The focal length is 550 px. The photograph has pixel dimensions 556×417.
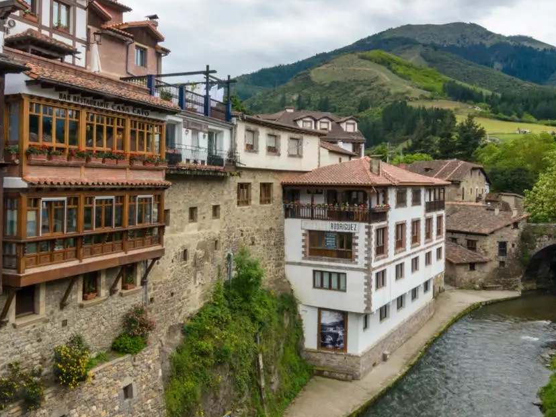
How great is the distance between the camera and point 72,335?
640 inches

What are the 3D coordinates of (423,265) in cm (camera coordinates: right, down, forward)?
(1021, 405, 4037)

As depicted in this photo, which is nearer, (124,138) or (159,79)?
(124,138)

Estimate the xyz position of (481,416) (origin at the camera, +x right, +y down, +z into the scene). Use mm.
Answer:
(9796, 10142, 27784)

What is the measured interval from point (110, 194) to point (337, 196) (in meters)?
16.9

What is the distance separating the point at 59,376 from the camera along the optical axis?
14.9 m

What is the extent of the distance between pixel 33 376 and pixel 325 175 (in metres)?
21.0

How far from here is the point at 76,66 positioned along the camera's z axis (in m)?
17.6

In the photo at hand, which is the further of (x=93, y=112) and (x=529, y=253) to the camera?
(x=529, y=253)

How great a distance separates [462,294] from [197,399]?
37.2 meters

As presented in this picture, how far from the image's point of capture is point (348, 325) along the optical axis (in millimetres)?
30758

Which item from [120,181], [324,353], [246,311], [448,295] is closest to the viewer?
[120,181]

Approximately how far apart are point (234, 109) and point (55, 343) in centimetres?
2106

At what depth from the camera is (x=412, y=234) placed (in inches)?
1480

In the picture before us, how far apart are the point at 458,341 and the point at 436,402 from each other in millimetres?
10741

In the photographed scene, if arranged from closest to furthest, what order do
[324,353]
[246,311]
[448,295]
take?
[246,311], [324,353], [448,295]

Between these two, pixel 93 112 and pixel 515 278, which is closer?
pixel 93 112

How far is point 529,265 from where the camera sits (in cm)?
5699

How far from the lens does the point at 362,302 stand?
30145 millimetres

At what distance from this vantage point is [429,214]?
41198 mm

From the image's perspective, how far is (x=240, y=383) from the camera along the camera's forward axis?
23007mm

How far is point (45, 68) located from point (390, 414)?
22.3 metres

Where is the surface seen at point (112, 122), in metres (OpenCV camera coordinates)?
(-5.24, -2.70, 17.10)
